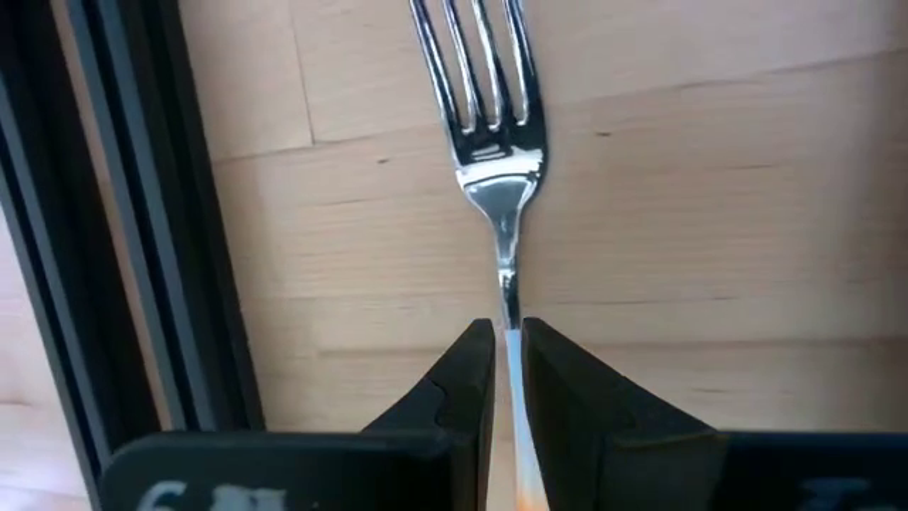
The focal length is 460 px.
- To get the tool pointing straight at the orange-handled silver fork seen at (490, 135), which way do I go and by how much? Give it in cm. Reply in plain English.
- Go 0 cm left and 5 cm up.
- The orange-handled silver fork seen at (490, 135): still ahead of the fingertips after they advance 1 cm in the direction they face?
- yes
